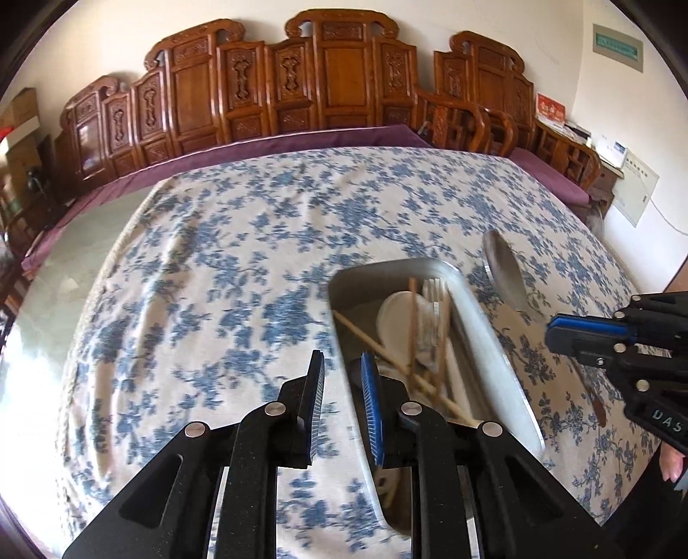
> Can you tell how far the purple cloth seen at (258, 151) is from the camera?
86.6 centimeters
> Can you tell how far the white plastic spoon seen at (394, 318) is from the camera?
22.3 centimeters
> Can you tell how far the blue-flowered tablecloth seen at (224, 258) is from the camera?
31.2 centimeters
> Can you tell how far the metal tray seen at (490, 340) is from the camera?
18.4 centimeters
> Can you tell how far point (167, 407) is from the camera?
18.8 centimeters
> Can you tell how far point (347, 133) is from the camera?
96.6 centimeters
